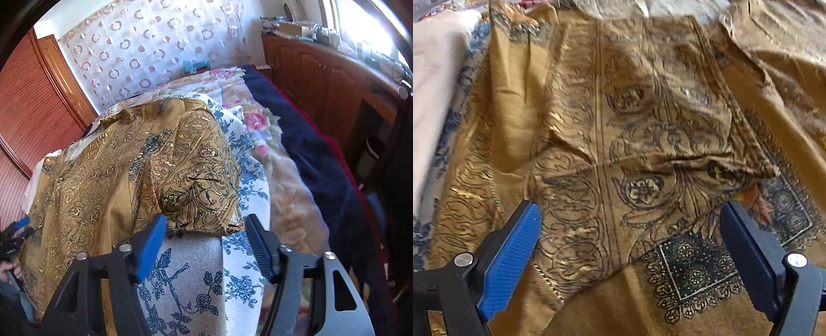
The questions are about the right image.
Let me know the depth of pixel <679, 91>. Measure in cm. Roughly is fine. Approx. 16 cm.
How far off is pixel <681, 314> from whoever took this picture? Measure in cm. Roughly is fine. Approx. 10 cm.
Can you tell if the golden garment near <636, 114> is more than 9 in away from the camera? No.
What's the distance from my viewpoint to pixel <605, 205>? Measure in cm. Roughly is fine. Approx. 13 cm.
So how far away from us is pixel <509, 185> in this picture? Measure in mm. Approx. 133 mm.
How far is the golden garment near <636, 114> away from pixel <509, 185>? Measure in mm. Approx. 83 mm.
